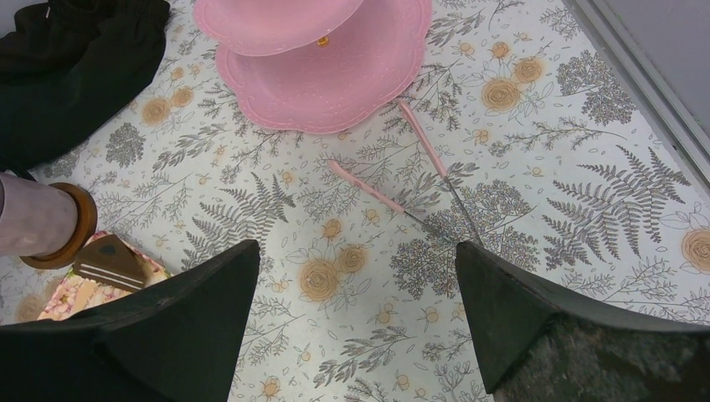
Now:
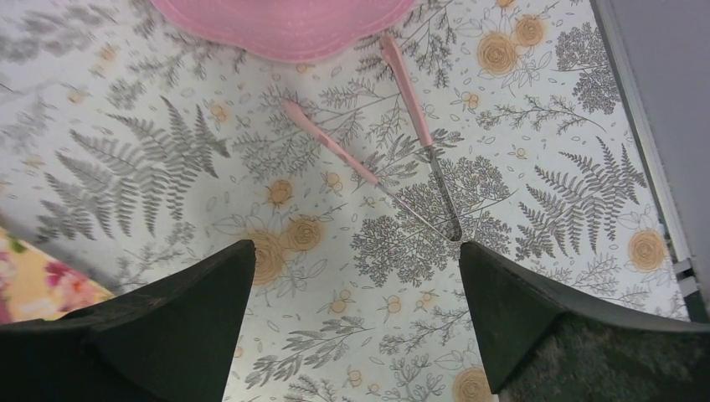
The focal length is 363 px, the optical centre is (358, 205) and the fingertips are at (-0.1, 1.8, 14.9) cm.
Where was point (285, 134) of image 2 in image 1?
[333, 185]
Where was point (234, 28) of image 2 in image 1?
[294, 118]
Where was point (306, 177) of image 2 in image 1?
[350, 215]
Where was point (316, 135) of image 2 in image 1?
[353, 182]
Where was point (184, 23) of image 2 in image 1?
[262, 122]
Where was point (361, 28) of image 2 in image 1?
[380, 99]
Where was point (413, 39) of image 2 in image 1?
[425, 99]
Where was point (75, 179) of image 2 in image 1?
[202, 233]
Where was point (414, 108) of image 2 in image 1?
[429, 150]
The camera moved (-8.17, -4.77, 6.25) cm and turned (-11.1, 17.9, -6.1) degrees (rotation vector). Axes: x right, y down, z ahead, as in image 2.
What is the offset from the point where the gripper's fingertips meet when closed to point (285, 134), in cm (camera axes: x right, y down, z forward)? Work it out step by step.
Match in image 1: (333, 185)
Lens distortion: small
Without the rotation = (333, 185) rotated by (11.1, -17.9, 6.1) degrees = (216, 99)
Parallax in x = 216 − 285 = -69 px
Pixels from centre = 216 − 358 = -142 px
Depth = (focal length × move right − pixels from centre × move ahead) / parallax = (363 × (-8.17) − (-142) × 6.25) / (-69) = (-2965.71 − (-887.5)) / (-69) = -2078.21 / (-69) = 30.1 cm
Right of the camera = (x − centre x) × depth / focal length = (285 − 358) × 30.1 / 363 = -6.1 cm
Down from the camera = (y − centre y) × depth / focal length = (134 − 205) × 30.1 / 363 = -5.9 cm
From the fingertips = (right, down, depth) − fingertips = (-6.1, -5.9, 30.1) − (-0.1, 1.8, 14.9) = (-6.0, -7.7, 15.2) cm
Between the fingers? no
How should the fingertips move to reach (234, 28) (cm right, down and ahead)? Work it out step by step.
Match in image 1: (294, 118)
Lens distortion: small
Without the rotation = (294, 118) rotated by (11.1, -17.9, 6.1) degrees = (172, 9)
Parallax in x = 172 − 234 = -62 px
Pixels from centre = 172 − 358 = -186 px
Depth = (focal length × move right − pixels from centre × move ahead) / parallax = (363 × (-8.17) − (-186) × 6.25) / (-62) = (-2965.71 − (-1162.5)) / (-62) = -1803.21 / (-62) = 29.1 cm
Right of the camera ≈ -10.0 cm
Down from the camera ≈ -14.4 cm
From the fingertips = (right, down, depth) − fingertips = (-10.0, -14.4, 29.1) − (-0.1, 1.8, 14.9) = (-9.9, -16.2, 14.2) cm
Between the fingers? no
